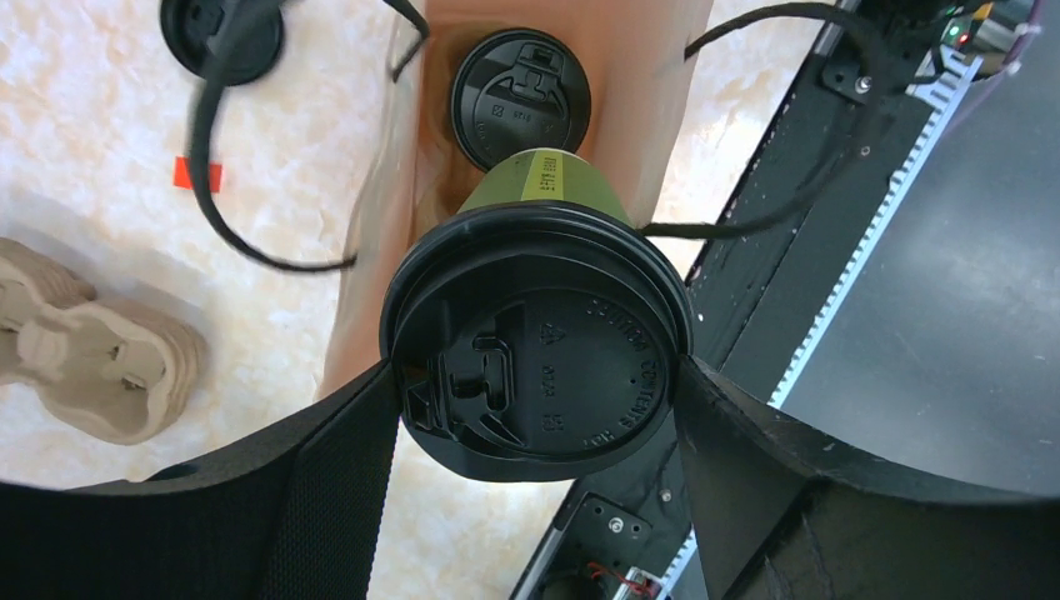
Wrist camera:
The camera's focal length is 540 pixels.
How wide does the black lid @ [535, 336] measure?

0.079 metres

